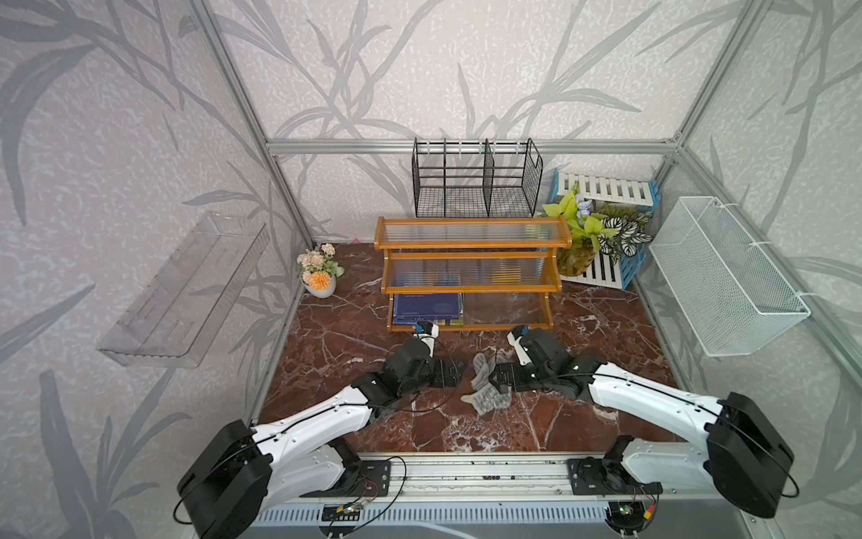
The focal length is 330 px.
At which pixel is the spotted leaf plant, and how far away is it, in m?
(631, 234), 0.899 m
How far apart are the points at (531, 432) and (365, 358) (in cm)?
48.4
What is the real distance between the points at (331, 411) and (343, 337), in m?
0.482
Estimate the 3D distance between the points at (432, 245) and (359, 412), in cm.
41.6
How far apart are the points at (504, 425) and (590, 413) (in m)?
0.226
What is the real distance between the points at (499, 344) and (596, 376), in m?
0.412
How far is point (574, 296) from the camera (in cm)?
108.3
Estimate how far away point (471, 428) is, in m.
0.823
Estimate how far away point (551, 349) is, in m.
0.653
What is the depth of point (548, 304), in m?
1.011
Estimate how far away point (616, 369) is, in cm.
57.7
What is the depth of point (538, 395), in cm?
87.6
